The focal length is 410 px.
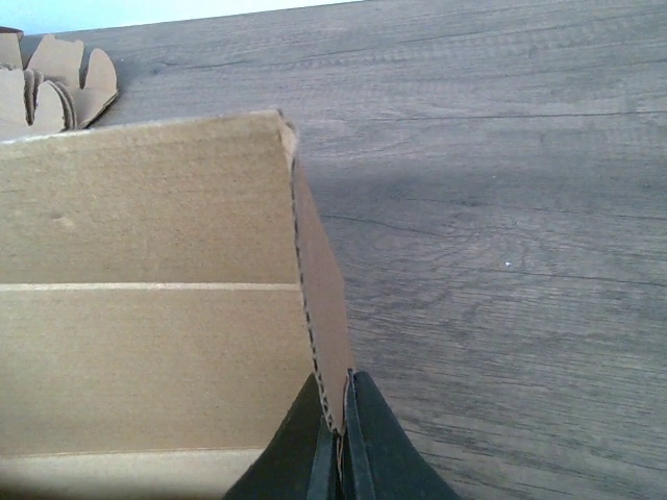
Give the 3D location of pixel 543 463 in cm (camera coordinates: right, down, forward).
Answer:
(8.5, 8.5, 16.1)

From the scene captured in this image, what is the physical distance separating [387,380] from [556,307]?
0.290 ft

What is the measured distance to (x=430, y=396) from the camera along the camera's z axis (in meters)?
0.184

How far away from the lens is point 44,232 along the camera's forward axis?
0.086 meters

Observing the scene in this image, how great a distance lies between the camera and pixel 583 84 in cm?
27.1

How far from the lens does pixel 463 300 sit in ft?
0.674

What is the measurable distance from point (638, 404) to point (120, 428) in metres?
0.209

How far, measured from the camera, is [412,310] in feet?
0.682

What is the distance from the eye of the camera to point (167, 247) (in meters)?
0.089

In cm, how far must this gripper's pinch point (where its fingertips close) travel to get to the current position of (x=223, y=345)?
4.0

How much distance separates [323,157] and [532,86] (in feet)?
0.502

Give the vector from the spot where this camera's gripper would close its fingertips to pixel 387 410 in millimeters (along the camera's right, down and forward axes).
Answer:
(8, -5, -22)

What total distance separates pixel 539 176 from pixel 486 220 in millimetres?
45

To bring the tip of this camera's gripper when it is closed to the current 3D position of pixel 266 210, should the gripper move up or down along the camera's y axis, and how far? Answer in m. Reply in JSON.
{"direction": "up", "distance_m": 0.042}

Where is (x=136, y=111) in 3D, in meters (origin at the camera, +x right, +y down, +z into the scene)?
(-0.176, -0.124, 0.363)

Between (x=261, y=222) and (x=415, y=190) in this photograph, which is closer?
(x=261, y=222)

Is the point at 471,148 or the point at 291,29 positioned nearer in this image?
the point at 471,148

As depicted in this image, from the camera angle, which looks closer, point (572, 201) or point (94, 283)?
point (94, 283)

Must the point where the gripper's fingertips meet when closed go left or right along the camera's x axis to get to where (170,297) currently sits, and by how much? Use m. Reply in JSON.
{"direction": "left", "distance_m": 0.043}

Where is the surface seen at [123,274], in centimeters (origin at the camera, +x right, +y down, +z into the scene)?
(-5.0, 0.6, 9.7)

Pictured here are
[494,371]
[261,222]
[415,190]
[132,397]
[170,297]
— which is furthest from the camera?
[415,190]

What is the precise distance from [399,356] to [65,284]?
0.144 metres

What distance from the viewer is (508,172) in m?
0.244

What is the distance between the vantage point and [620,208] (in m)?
0.216

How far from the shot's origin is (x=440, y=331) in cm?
19.9

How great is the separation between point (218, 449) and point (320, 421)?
121mm

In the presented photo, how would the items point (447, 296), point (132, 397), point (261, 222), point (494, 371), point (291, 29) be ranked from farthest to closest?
point (291, 29) → point (447, 296) → point (494, 371) → point (132, 397) → point (261, 222)
